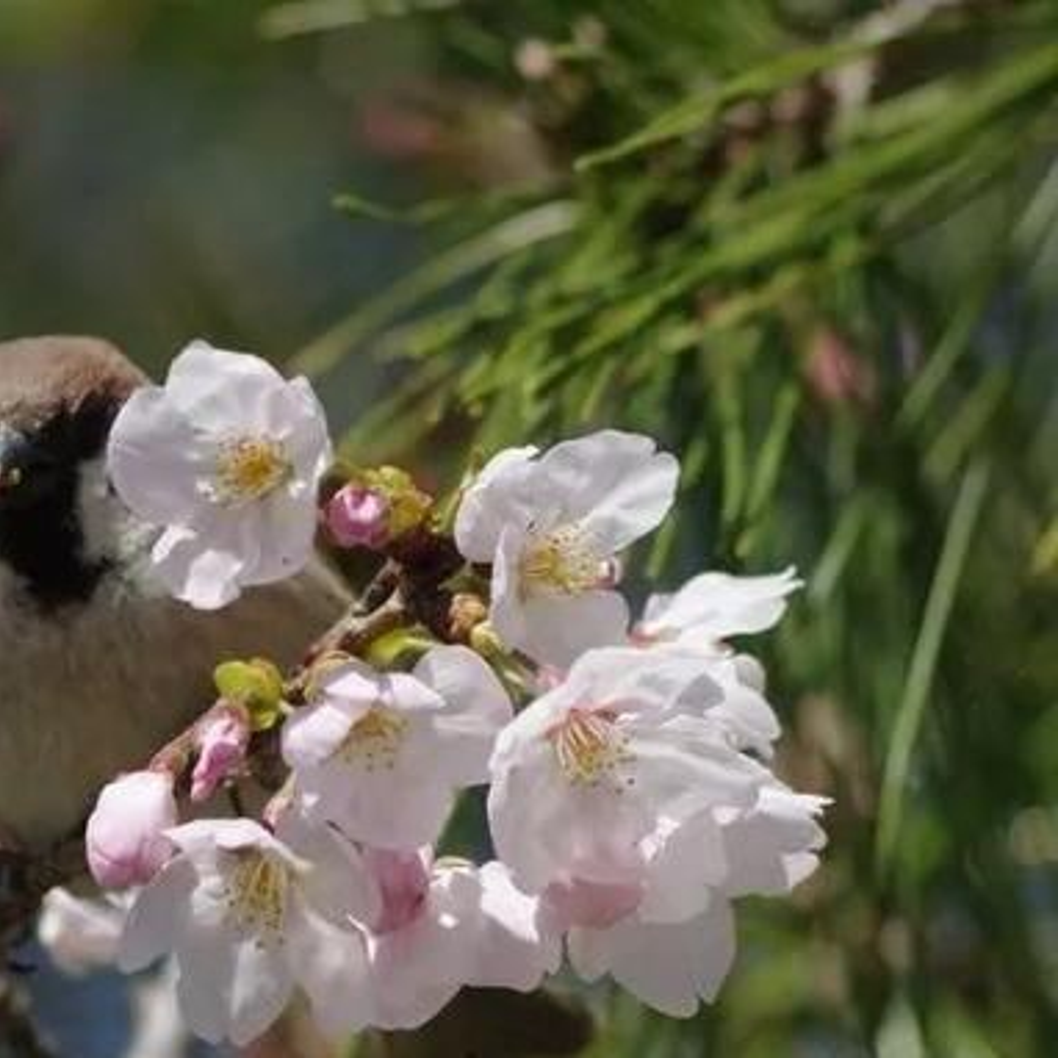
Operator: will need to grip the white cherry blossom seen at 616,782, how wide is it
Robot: 3.7 cm
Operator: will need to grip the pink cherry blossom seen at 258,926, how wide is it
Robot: 3.1 cm
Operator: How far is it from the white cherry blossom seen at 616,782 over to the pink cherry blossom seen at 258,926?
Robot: 5.2 cm
